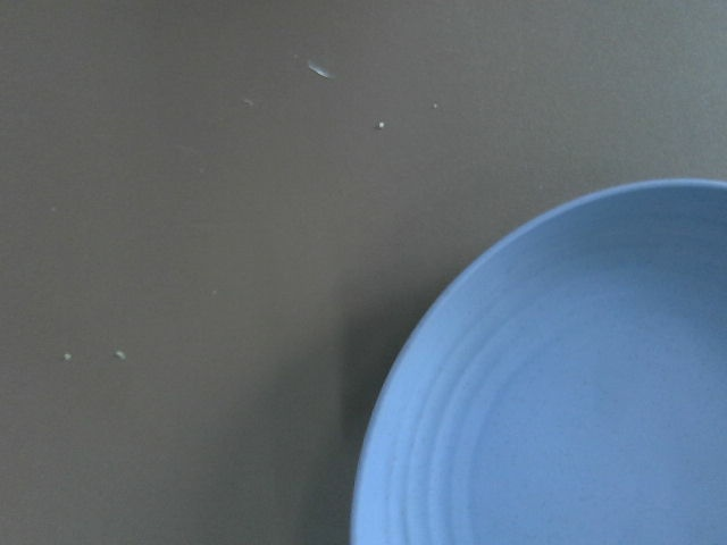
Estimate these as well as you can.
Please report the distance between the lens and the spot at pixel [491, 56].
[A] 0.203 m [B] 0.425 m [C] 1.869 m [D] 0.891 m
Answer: A
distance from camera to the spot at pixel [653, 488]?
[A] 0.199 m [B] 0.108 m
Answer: A
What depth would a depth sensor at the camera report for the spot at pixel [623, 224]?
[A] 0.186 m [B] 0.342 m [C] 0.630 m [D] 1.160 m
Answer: A
